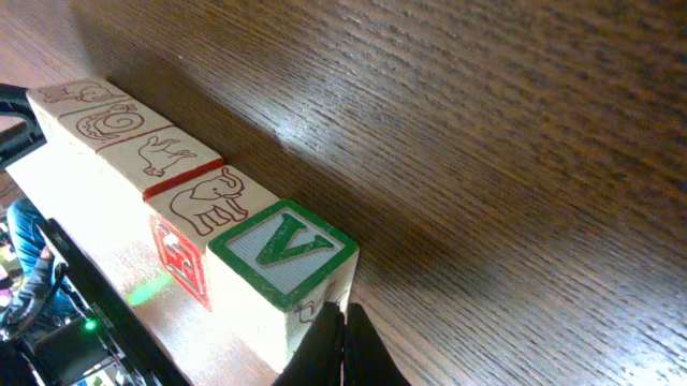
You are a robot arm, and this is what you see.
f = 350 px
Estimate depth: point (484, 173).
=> 6.5 cm
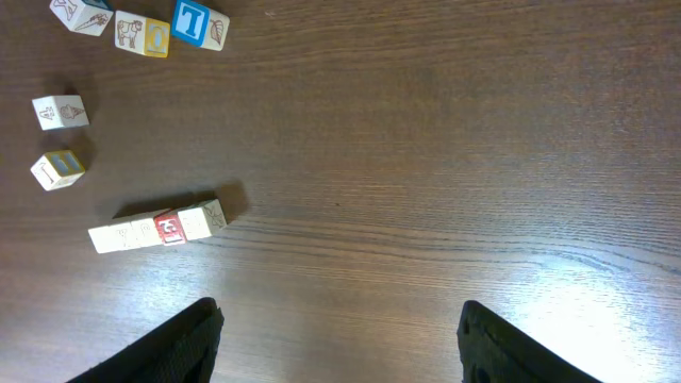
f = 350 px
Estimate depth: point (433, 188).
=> 29.6 cm
